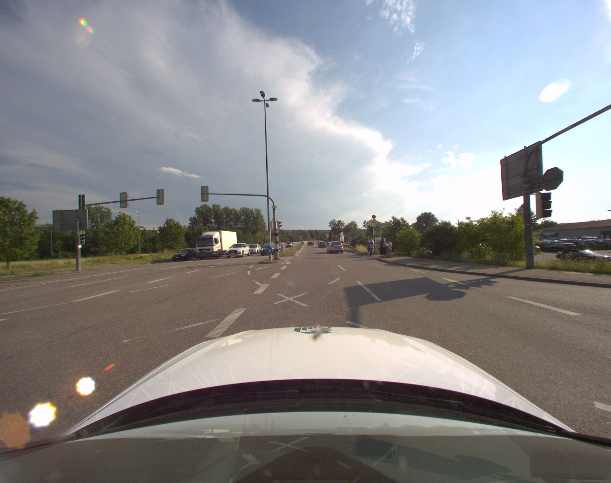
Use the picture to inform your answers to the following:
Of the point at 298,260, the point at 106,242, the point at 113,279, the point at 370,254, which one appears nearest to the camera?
the point at 113,279

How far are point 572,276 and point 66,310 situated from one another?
15.8 metres

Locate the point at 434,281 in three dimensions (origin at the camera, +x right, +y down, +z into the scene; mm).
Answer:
(4495, 1459, 8230)

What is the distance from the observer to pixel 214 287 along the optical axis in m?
7.73

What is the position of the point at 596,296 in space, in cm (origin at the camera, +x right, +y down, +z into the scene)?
(740, 144, 589)

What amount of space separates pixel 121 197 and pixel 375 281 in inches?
868

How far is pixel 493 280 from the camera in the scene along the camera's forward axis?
8.37 m

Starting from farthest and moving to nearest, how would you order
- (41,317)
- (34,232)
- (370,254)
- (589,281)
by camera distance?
1. (34,232)
2. (370,254)
3. (589,281)
4. (41,317)

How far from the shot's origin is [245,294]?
6648 mm

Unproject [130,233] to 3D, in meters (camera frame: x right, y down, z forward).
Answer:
(-32.40, -1.27, 41.30)

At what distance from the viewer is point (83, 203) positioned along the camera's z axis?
19.5m

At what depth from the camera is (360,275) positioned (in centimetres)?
1012

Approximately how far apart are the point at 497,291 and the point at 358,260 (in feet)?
36.7

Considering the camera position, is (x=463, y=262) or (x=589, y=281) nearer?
(x=589, y=281)

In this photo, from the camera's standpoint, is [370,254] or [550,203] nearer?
[550,203]

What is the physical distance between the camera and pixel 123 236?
133 feet

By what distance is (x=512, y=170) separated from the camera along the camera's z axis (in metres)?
11.7

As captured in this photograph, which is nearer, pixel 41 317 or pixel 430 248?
pixel 41 317

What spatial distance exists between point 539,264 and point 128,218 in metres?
54.8

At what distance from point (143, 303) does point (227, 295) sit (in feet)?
6.68

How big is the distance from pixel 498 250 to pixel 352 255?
41.4ft

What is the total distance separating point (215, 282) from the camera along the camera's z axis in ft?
28.5

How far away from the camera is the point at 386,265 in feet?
45.6
